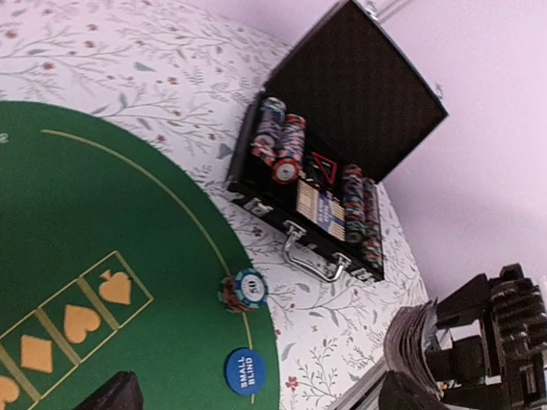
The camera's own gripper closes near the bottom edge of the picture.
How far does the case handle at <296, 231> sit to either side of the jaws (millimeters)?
right: 43
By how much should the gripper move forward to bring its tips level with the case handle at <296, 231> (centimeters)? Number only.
30.1
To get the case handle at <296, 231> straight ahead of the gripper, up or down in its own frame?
down
